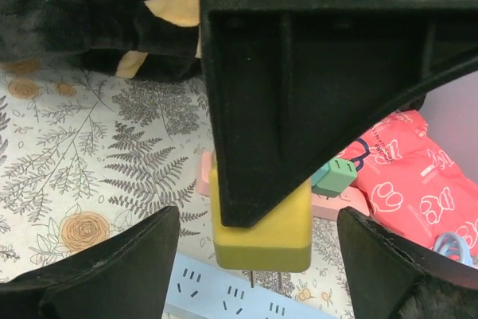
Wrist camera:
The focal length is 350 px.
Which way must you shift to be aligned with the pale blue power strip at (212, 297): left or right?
left

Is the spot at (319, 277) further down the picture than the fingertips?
yes

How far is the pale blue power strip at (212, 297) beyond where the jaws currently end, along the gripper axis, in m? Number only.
0.023

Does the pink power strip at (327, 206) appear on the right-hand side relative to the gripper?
yes

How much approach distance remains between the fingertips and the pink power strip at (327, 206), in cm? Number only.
15.7

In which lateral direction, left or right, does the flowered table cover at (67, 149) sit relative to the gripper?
left

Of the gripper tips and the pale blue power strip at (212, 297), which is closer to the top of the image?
the gripper tips

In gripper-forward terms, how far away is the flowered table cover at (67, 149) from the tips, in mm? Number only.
153

